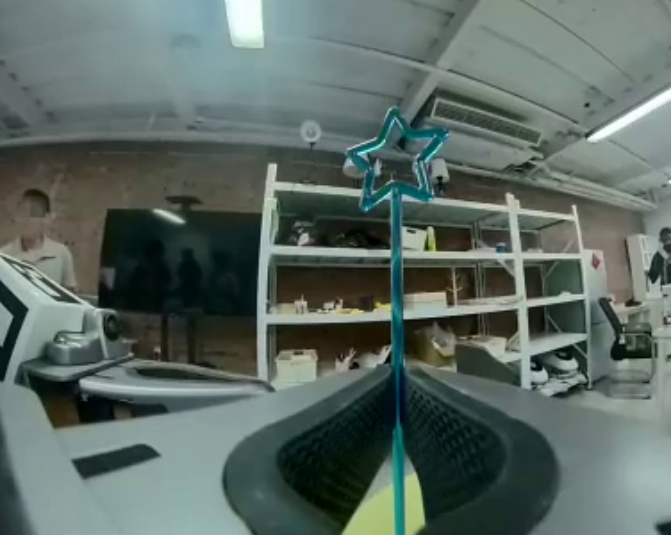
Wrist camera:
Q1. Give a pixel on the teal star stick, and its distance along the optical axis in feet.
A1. <398, 159>, 8.9 ft

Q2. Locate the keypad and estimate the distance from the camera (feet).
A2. not in the image

